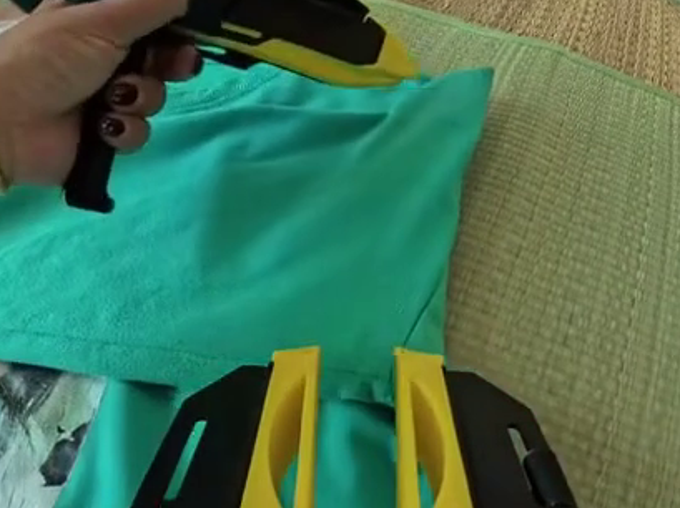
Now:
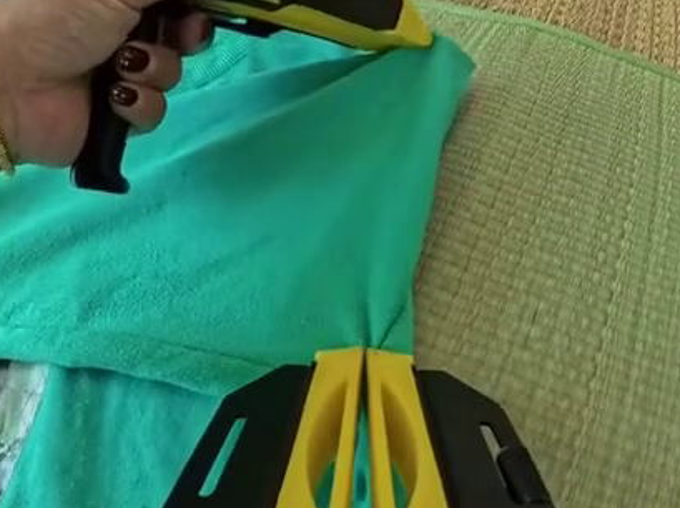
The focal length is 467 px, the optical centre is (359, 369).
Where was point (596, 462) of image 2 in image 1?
[625, 444]
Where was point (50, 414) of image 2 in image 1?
[117, 400]
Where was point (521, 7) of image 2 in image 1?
[543, 31]
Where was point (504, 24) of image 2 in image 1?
[529, 47]
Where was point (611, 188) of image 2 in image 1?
[630, 206]
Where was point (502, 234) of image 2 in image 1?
[540, 245]
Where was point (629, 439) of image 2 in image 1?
[652, 424]
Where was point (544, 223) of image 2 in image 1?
[575, 236]
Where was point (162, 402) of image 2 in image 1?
hidden
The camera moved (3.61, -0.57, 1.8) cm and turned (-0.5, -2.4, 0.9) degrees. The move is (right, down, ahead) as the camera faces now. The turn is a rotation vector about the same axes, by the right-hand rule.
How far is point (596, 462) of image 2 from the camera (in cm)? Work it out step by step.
Same point in image 1: (625, 444)
Lens distortion: too large to triangulate
Estimated depth: about 16.3 cm
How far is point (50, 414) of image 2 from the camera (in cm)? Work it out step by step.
Same point in image 1: (117, 400)
Lens distortion: too large to triangulate
Estimated depth: about 17.5 cm
